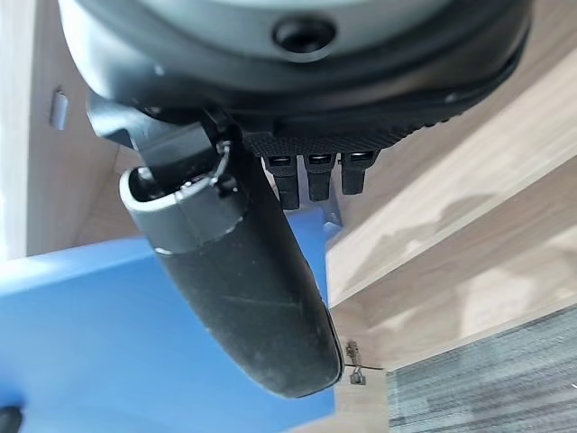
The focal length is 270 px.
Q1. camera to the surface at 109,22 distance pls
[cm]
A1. 4.0 centimetres

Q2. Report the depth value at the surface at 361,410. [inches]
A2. 25.0 inches

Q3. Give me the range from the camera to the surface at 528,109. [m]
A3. 0.272 metres

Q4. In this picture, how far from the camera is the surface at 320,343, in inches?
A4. 2.9 inches

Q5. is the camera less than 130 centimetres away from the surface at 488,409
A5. yes

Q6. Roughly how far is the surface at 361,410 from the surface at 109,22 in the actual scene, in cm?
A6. 77.9 centimetres

